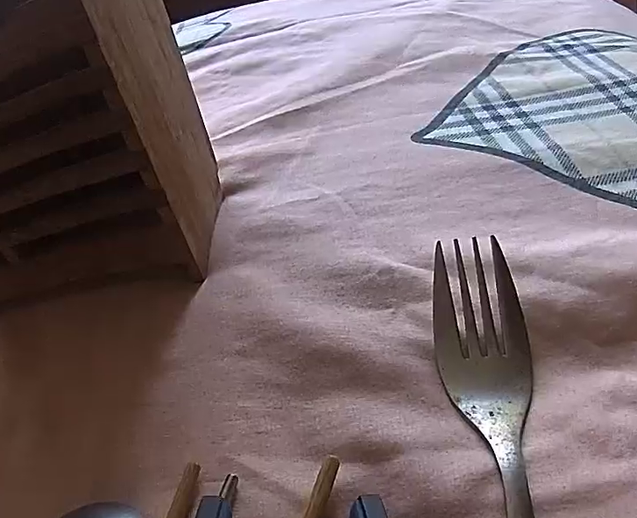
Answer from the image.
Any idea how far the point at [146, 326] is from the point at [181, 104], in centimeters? 8.6 cm
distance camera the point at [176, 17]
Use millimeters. 1270 mm
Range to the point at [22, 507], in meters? 0.134 m
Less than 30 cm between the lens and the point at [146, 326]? Yes
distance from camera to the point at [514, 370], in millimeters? 139 mm
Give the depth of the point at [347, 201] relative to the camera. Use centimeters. 21.3 cm
